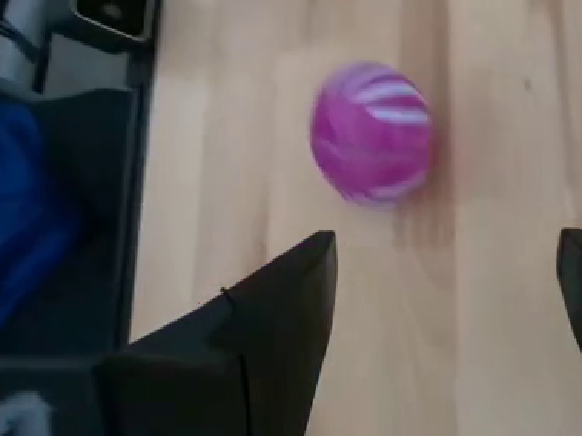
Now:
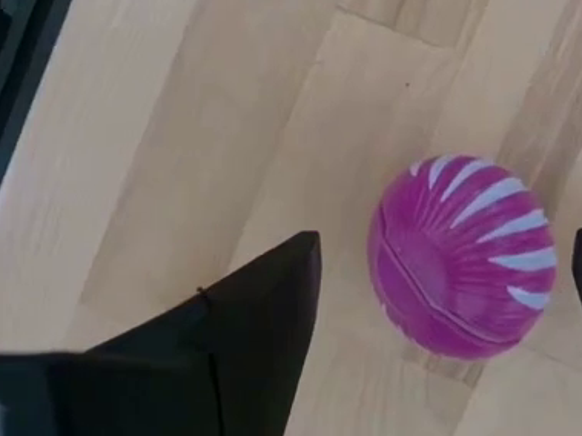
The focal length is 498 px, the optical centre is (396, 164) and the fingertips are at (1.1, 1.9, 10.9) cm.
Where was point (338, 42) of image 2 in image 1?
[284, 71]
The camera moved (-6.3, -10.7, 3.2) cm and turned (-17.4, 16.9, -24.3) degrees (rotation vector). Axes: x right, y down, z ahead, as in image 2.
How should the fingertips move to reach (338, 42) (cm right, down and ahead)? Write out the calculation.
Same point in image 1: (284, 71)
Lens distortion: small
Without the rotation = (284, 71) rotated by (17.4, -16.9, 24.3) degrees = (190, -205)
Disparity in y = -205 - 42 = -247 px
Pixels from centre = -205 - 164 = -369 px
Depth = (focal length * move down - pixels from centre * move ahead) / disparity = (498 * (-10.7) - (-369) * 3.2) / (-247) = (-5328.6 - (-1180.8)) / (-247) = -4147.8 / (-247) = 16.8 cm
Right of the camera = (x - centre x) * depth / focal length = (338 - 396) * 16.8 / 498 = -2.0 cm
Down from the camera = (y - centre y) * depth / focal length = (42 - 164) * 16.8 / 498 = -4.1 cm
Offset = (right, down, depth) - fingertips = (-2.0, -4.1, 16.8) - (1.1, 1.9, 10.9) = (-3.1, -6.0, 5.9) cm
If I closed now, would that point be between the fingertips? no
